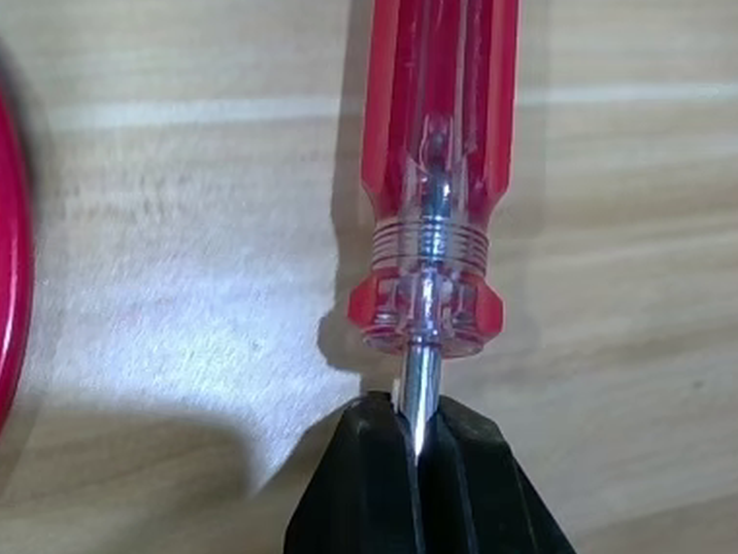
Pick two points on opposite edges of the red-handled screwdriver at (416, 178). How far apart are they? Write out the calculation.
Real size: about 2.2 cm
Edges: (361, 175), (507, 183)
Size in the image = sqrt((507 - 361)^2 + (183 - 175)^2) = 146 px
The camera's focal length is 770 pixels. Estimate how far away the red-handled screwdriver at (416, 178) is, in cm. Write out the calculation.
Depth = focal length * real size / size in the image = 770 * 2.2 / 146 = 11.6 cm
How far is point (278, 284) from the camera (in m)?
0.13
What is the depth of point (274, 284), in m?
0.13
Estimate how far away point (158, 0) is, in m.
0.13
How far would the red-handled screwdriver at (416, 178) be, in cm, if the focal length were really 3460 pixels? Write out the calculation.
Depth = focal length * real size / size in the image = 3460 * 2.2 / 146 = 52.1 cm
